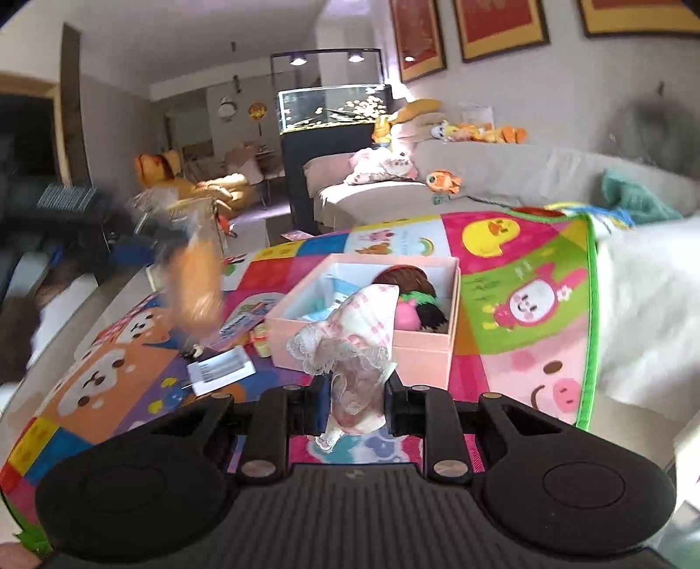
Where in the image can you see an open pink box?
[419, 345]

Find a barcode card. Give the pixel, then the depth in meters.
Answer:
(220, 370), 0.358 meters

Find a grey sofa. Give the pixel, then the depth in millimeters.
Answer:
[502, 174], 1249 millimeters

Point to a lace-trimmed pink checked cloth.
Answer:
(350, 342)

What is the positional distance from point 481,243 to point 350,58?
8.879 ft

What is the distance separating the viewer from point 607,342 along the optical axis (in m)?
0.296

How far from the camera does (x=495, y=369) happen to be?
0.328 metres

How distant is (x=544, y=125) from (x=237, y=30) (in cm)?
420.0

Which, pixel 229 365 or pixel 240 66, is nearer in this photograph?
pixel 229 365

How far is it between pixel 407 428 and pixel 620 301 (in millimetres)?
370

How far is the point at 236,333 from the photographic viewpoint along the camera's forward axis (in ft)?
1.341

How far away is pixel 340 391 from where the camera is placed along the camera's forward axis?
121mm

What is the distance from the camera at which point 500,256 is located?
51.9 centimetres

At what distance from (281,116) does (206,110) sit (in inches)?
135.26

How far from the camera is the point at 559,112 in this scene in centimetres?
104.5

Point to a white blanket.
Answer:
[647, 315]

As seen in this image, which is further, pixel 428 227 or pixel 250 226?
pixel 250 226

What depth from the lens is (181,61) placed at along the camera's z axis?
3525 millimetres

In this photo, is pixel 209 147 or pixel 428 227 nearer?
pixel 428 227

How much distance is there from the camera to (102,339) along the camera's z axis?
0.473m

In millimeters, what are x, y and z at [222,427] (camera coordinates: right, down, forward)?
(-34, 34, 73)

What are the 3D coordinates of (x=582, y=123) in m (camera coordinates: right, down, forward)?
(0.920, -0.697, 0.946)
